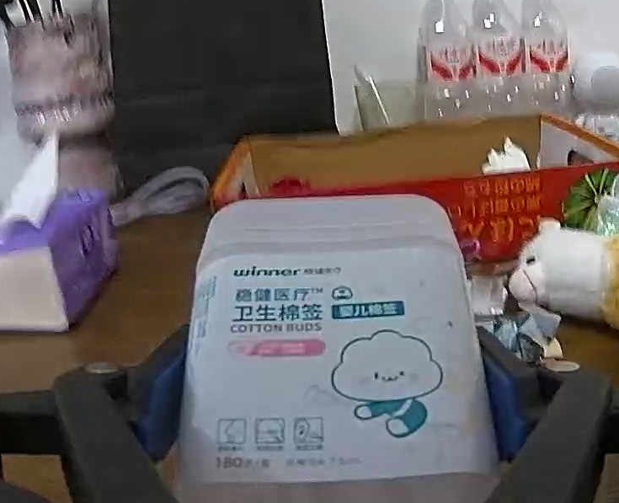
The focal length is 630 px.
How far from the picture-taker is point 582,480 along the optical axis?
68 millimetres

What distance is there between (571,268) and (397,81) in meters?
0.488

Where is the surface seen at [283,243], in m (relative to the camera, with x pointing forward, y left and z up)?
(0.136, 0.006, 0.002)

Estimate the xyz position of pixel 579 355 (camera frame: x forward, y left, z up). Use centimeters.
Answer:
(32.4, -14.9, -6.0)

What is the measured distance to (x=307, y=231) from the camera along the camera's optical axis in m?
0.139

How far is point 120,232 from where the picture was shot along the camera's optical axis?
626 millimetres

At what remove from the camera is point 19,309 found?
1.364 feet

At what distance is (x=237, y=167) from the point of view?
1.847 feet

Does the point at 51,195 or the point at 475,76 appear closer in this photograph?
the point at 51,195

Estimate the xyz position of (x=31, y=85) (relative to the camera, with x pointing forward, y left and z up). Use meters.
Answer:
(0.679, 0.333, 0.190)

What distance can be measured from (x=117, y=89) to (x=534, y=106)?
0.501 metres

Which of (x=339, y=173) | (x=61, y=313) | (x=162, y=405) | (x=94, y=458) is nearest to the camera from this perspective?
(x=94, y=458)

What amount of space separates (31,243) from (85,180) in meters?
0.348

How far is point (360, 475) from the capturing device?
0.104 meters

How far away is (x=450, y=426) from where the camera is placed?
0.351 ft

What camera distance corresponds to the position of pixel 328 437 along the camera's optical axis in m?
0.107

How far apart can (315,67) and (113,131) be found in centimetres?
25.9

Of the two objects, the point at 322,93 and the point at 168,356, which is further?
the point at 322,93

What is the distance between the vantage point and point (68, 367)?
14.80 inches

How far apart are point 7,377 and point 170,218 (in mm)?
314

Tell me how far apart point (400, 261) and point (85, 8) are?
2.543ft

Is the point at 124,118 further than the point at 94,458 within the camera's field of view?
Yes

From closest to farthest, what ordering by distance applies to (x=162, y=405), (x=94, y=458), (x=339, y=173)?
(x=94, y=458) < (x=162, y=405) < (x=339, y=173)
